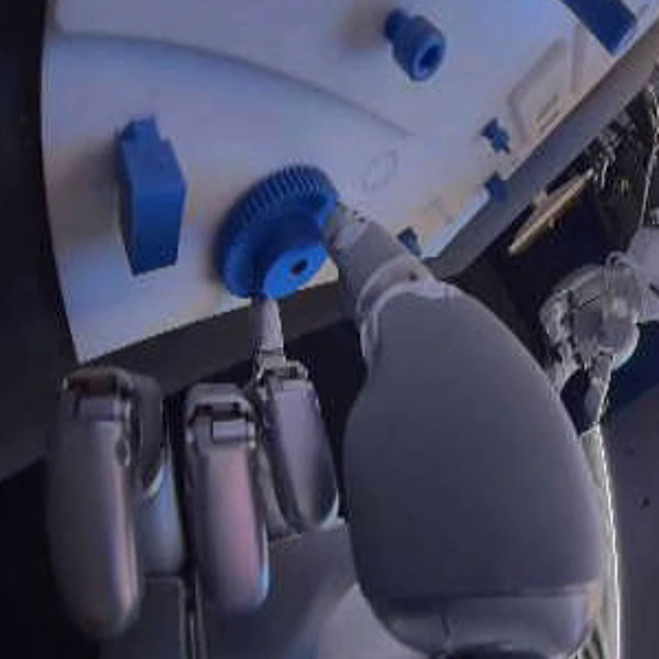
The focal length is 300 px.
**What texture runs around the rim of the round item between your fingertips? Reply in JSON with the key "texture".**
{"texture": "evenly spaced ridged teeth"}

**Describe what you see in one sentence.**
A grey robotic hand pinches a blue toothed wheel over a pale board that has several other blue parts on it, with another robotic hand off to the right.

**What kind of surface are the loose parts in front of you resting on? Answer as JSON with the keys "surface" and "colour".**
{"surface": "flat board or tabletop", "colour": "whitish"}

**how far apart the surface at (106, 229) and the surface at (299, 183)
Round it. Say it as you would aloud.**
seven centimetres

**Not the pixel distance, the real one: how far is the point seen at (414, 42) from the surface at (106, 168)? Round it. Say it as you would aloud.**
nine centimetres

